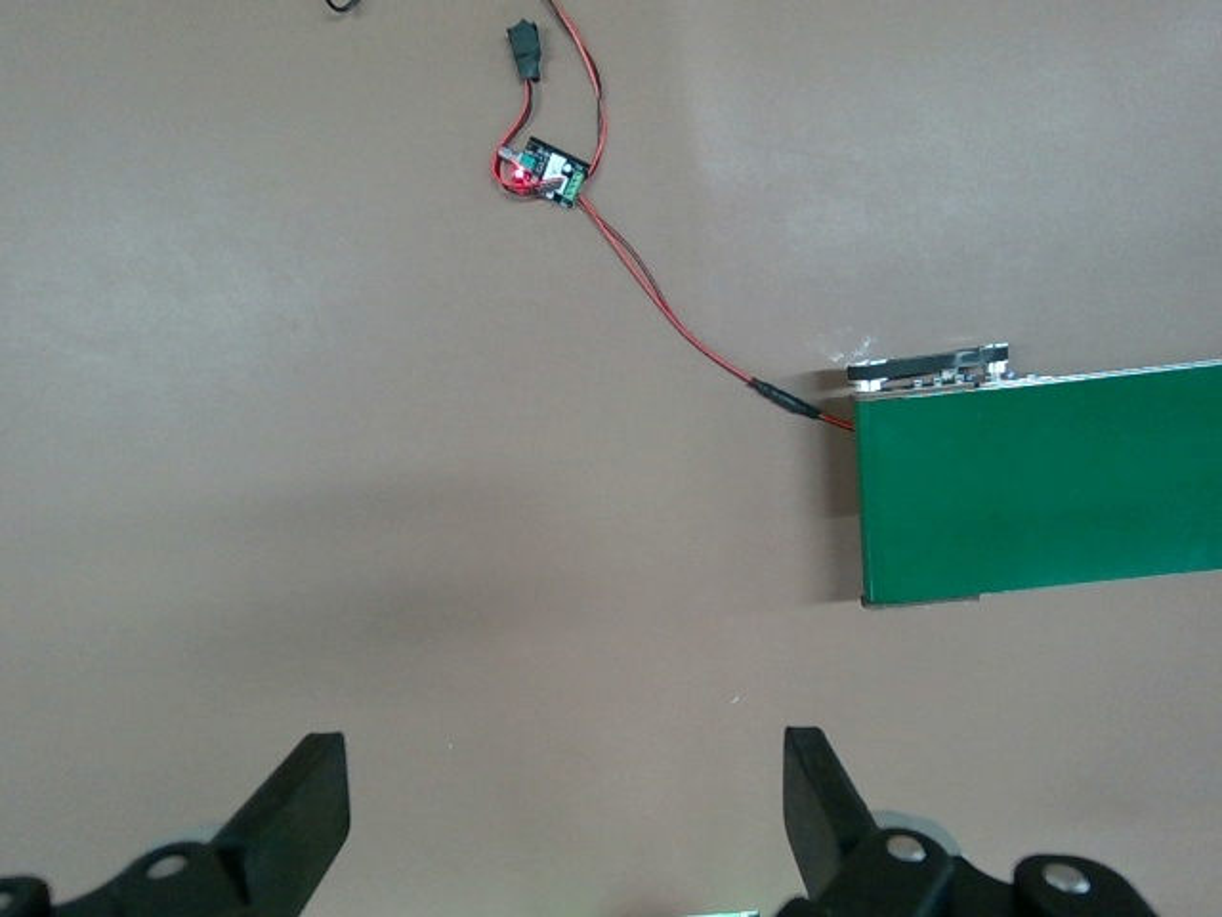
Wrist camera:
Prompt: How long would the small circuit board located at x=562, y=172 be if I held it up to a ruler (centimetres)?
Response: 5.0 centimeters

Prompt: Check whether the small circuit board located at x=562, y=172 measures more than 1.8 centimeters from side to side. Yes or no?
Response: yes

